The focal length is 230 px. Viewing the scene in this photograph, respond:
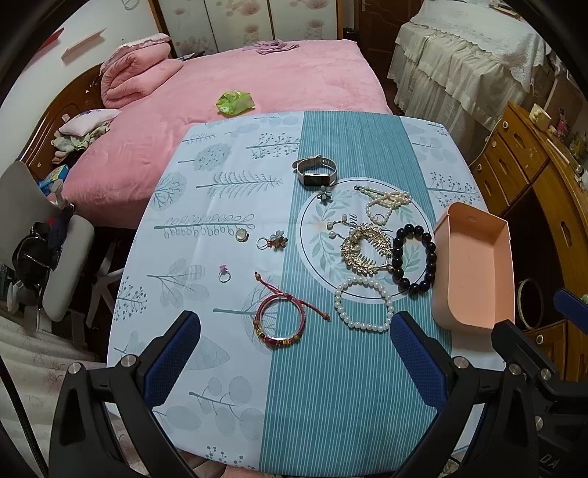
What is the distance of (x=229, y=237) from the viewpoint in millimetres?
322

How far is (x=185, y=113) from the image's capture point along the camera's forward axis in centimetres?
78.7

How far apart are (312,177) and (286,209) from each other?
64 mm

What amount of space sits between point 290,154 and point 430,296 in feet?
1.080

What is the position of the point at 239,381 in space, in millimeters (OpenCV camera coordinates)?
(-64, 157, 233)

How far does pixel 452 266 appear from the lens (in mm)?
265

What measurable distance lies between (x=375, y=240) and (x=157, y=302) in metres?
0.326

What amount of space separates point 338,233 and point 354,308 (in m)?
0.106

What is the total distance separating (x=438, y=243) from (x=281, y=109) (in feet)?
2.234

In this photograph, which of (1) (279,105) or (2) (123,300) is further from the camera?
(1) (279,105)

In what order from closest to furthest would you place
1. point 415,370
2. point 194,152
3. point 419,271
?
point 415,370 < point 419,271 < point 194,152

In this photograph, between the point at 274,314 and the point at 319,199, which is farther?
the point at 319,199

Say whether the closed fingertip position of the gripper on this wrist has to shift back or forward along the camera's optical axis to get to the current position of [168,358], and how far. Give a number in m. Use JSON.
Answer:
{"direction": "back", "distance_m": 0.057}

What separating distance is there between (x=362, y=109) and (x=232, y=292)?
2.376 feet

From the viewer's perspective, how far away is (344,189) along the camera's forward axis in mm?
341

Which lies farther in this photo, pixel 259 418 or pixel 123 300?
pixel 123 300

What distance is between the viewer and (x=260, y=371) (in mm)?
237

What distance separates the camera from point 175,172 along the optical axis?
0.410 meters

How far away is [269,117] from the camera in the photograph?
1.509ft

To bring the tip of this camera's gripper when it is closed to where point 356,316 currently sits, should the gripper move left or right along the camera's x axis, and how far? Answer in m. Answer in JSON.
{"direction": "right", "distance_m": 0.077}

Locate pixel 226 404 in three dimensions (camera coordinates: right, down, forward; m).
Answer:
(-0.080, 0.188, 0.219)

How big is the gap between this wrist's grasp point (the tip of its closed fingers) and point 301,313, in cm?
13.8

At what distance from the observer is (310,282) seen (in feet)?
0.922

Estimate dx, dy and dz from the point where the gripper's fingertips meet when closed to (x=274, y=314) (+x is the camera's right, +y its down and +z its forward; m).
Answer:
(-0.022, 0.044, 0.136)

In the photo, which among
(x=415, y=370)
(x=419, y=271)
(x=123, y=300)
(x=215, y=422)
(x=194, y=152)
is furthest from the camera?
(x=194, y=152)

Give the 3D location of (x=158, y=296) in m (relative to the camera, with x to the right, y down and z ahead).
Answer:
(-0.199, 0.070, 0.290)

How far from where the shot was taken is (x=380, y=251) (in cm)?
28.7
